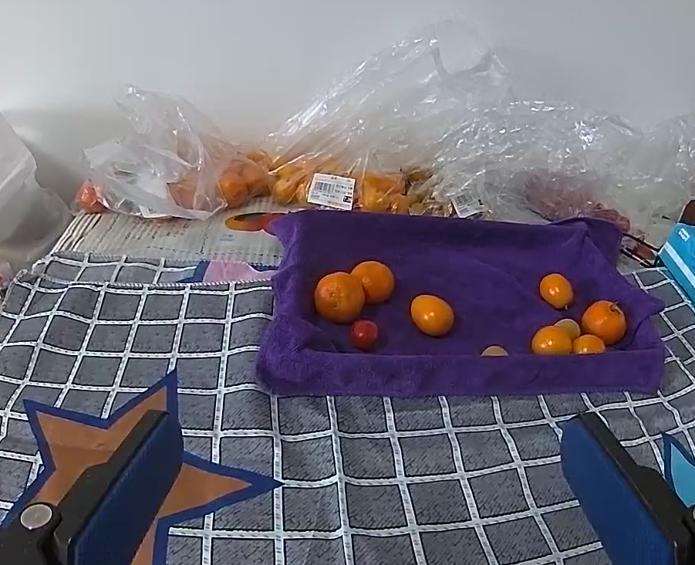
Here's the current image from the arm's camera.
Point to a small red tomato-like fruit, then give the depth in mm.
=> 364,334, 368 millimeters
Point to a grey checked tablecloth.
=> 380,479
